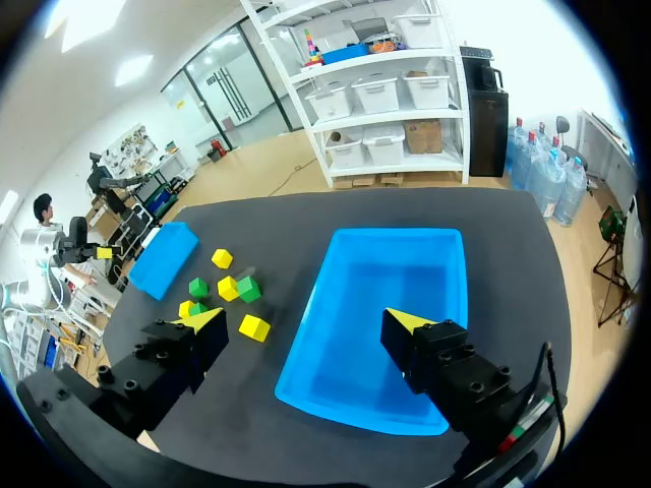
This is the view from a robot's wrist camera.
Operator: What depth would a depth sensor at the camera report for point x=290, y=245?
Options: 1.657 metres | 0.421 metres | 1.049 metres | 0.665 metres
Robot: 0.421 metres
Operator: Point x=223, y=405 and point x=376, y=195: which one is nearer to the camera?
Options: point x=376, y=195 | point x=223, y=405
Robot: point x=223, y=405
Operator: I'm trying to tell which is farther from the camera, point x=364, y=147 or point x=494, y=268.
Options: point x=364, y=147 | point x=494, y=268
Robot: point x=364, y=147
Operator: Looking at this photo, what's the depth of point x=352, y=171?
Options: 1.576 metres | 1.068 metres
Robot: 1.576 metres
Operator: Tell me how far into the scene point x=375, y=128 sits, measured from the camera.
Options: 1.431 metres | 3.119 metres
Robot: 1.431 metres
Operator: In three-dimensional space, how far apart are point x=494, y=268 and point x=223, y=405?
Options: 0.075 metres | 0.458 metres | 0.251 metres | 0.137 metres
Robot: 0.458 metres
